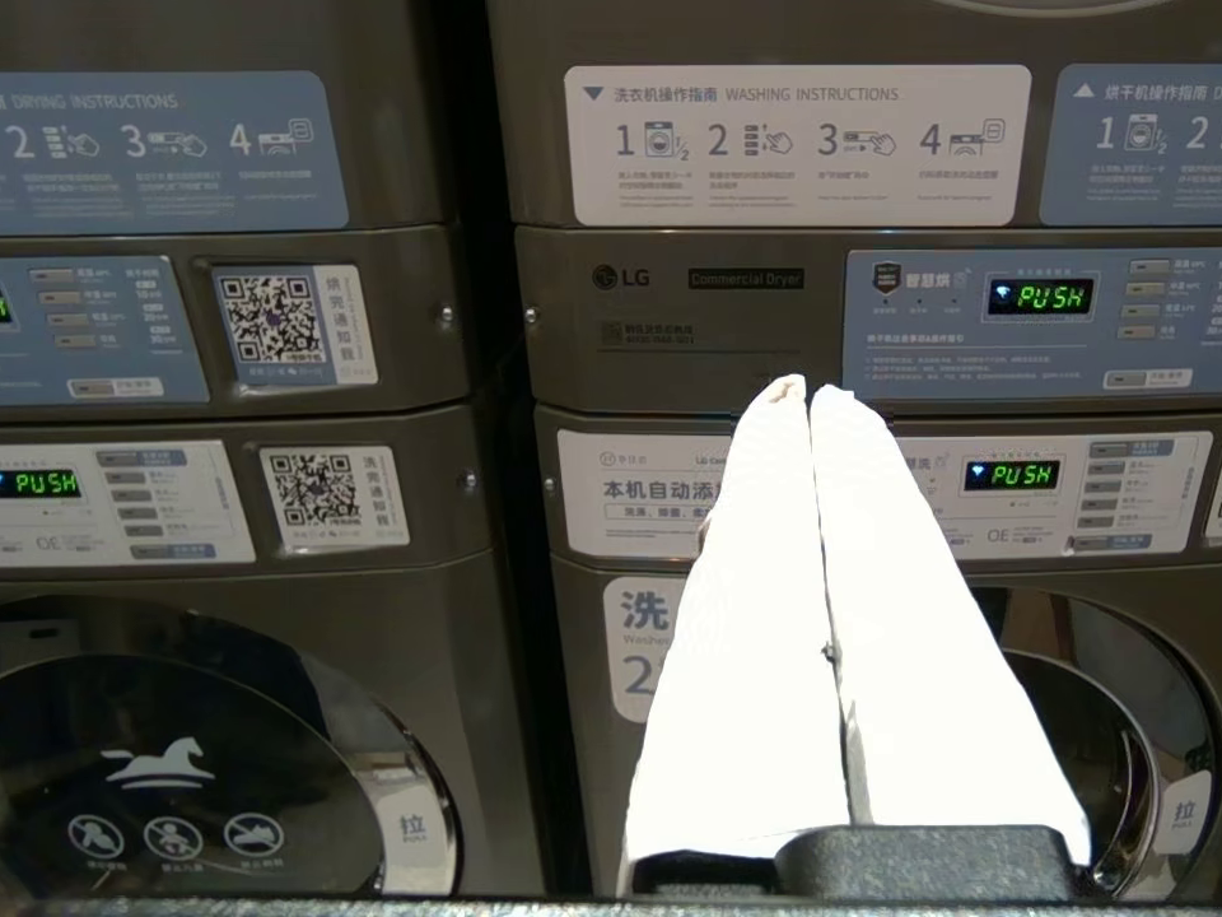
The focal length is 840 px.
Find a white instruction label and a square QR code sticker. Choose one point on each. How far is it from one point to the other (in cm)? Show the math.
White instruction label: pixel (761, 144), depth ≈ 52.0 cm
Square QR code sticker: pixel (331, 485), depth ≈ 63.1 cm
Gap in the image plane ≈ 38.8 cm
Depth gap = 63.1 − 52.0 = 11.1 cm
Distance = √(gap in the image plane² + depth gap²) = √(38.8² + 11.1²) = 40.4 cm
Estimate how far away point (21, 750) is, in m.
0.758
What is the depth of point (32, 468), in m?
0.610
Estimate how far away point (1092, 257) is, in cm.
55.1
